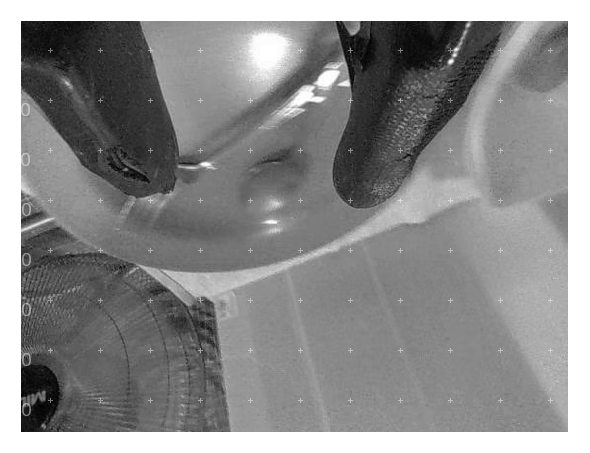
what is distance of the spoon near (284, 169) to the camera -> 0.255 metres.
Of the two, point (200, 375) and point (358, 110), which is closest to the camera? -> Point (358, 110).
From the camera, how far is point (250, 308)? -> 0.393 metres.
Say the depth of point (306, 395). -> 0.337 metres.
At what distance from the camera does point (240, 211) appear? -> 0.288 metres.
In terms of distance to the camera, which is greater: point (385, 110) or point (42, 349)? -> Point (42, 349).
